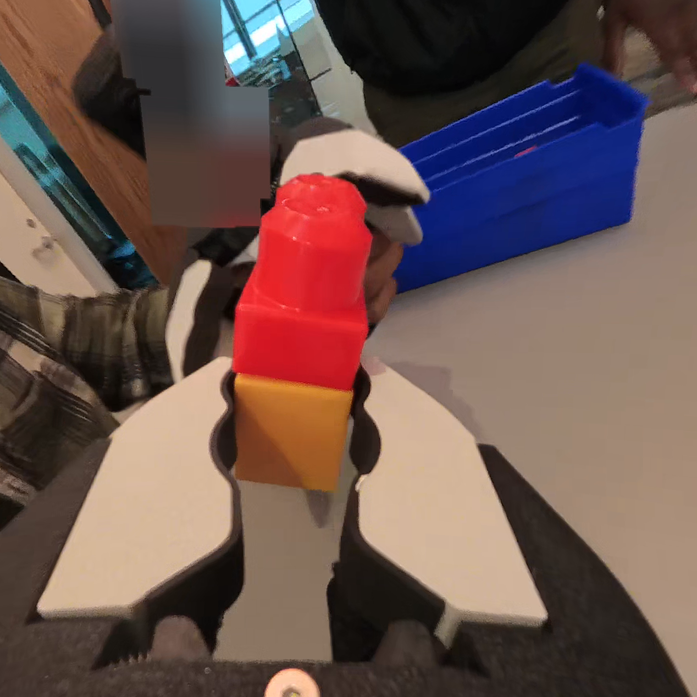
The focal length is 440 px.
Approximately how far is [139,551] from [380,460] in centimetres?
4.8

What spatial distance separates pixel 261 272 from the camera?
4.26 inches

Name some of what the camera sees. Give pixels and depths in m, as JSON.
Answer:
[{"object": "blue bin", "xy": [522, 186], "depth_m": 0.449}, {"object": "grey worktop", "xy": [625, 380], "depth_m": 0.324}, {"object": "red block", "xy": [302, 306], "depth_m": 0.105}, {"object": "orange block", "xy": [291, 432], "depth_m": 0.118}]

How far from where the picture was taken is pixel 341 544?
77 millimetres

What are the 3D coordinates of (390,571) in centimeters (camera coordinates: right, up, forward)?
(0.6, -3.4, 6.5)

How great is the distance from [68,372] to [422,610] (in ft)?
1.542

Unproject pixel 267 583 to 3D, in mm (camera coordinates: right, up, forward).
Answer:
(-57, -165, 288)

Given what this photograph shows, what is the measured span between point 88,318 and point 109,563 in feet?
1.543

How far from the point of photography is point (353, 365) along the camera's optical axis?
0.111 m

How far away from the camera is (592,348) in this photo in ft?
1.176

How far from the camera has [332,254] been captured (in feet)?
0.331

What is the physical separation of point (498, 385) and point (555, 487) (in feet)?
0.334

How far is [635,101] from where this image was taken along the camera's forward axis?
0.425 m

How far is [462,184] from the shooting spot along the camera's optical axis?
448 mm

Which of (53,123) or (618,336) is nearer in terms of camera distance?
(618,336)

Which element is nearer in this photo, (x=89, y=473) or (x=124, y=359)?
(x=89, y=473)

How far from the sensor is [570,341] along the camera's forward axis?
37.4cm

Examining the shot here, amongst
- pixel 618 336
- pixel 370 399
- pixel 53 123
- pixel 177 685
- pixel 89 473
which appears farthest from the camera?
pixel 53 123
